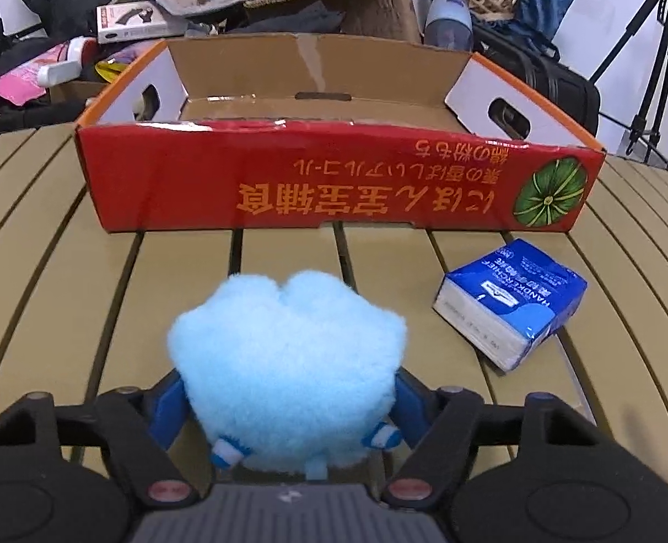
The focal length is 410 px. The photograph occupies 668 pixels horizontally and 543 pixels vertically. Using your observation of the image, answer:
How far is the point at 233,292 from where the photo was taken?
0.143 metres

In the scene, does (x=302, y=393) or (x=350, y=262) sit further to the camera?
(x=350, y=262)

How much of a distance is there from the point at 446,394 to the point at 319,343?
0.043 metres

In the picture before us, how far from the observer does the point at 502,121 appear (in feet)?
1.110

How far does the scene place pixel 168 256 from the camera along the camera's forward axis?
21.7cm

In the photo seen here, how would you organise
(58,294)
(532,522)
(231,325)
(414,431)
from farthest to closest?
(58,294) → (231,325) → (414,431) → (532,522)

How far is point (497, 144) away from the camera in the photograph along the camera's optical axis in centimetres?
21.4

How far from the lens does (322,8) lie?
45.6 cm

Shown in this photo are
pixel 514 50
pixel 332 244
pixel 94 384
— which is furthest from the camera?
pixel 514 50

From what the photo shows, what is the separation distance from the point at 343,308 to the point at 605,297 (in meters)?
0.201

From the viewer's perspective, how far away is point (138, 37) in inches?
18.21

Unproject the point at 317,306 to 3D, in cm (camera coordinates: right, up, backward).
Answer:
(-0.6, -1.2, -14.0)

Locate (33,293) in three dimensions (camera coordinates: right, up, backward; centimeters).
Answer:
(-16.6, -1.3, -18.4)

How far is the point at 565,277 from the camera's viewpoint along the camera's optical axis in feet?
0.651

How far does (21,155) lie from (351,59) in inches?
13.59

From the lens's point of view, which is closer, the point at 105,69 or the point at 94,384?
the point at 94,384

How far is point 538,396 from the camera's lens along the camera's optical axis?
0.094 metres

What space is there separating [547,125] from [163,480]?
33.8 centimetres

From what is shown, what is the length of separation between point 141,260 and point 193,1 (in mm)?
452

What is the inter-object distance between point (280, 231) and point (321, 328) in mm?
119

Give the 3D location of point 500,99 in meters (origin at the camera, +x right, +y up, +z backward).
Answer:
(0.160, 0.160, -0.343)

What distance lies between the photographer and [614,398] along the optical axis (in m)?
0.175

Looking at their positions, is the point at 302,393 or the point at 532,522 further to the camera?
the point at 302,393
